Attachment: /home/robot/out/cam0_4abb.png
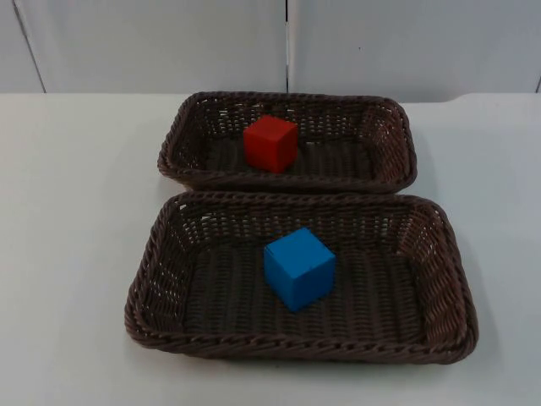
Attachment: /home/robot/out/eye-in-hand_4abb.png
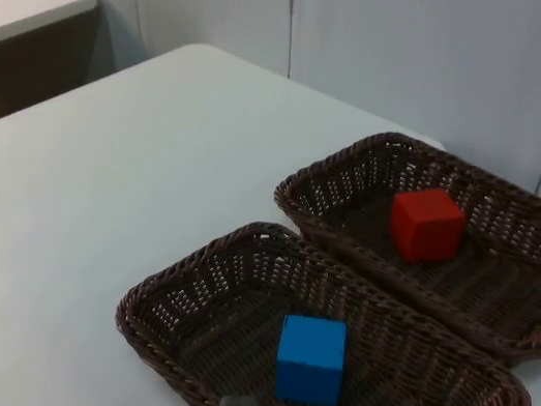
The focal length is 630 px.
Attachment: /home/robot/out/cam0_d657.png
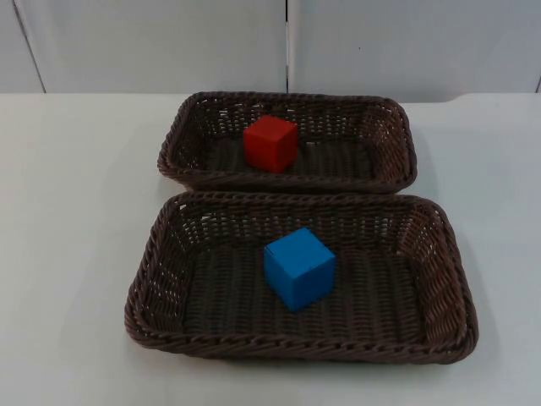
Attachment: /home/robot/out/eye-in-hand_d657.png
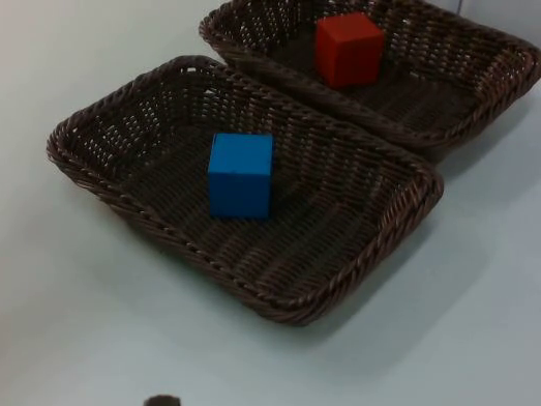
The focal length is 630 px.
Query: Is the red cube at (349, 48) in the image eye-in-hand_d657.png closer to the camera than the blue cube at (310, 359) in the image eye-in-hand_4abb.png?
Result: no
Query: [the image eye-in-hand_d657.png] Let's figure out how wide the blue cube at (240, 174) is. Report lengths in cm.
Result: 4.9
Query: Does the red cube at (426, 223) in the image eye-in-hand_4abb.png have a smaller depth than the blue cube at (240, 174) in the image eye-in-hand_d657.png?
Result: no
